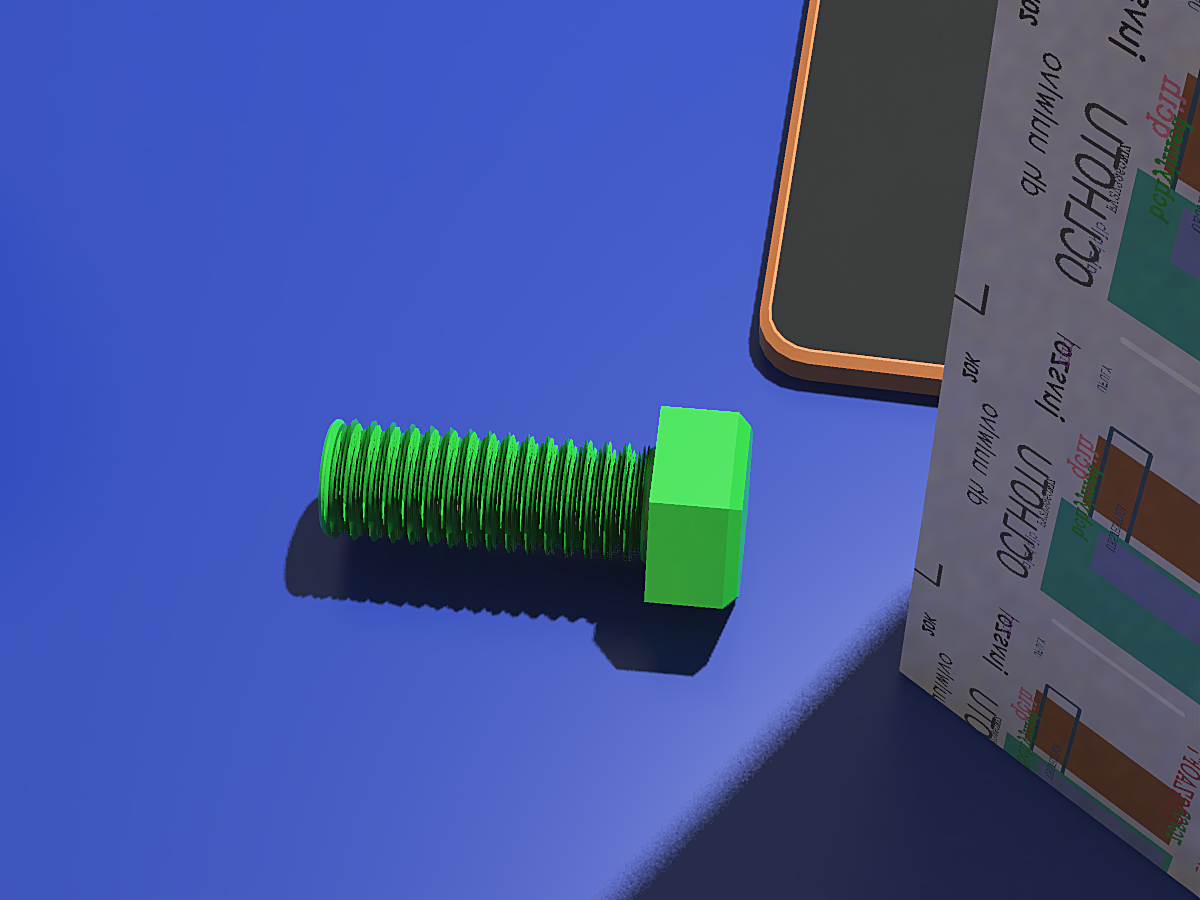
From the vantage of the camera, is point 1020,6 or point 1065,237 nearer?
point 1020,6

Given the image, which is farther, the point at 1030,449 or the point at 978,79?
the point at 978,79

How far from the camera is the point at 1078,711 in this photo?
1.273 feet

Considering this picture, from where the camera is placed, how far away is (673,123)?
487 millimetres

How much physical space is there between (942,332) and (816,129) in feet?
0.162

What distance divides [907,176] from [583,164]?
0.196 ft

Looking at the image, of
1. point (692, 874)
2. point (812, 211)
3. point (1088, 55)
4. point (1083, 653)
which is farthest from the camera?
point (812, 211)

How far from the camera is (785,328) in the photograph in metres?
0.451

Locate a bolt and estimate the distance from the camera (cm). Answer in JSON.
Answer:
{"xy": [557, 496], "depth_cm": 41.7}

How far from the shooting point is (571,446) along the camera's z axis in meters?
0.424

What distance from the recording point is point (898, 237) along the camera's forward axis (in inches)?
18.15

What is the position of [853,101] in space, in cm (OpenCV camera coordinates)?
(4.6, -6.4, 47.8)

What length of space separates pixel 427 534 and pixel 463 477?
12mm

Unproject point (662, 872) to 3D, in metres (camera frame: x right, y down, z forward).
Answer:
(0.010, 0.066, 0.406)

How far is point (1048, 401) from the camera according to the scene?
0.337 m

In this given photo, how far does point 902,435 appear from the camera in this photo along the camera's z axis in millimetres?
448

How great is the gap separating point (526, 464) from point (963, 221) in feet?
0.321

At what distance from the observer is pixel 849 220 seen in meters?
0.463
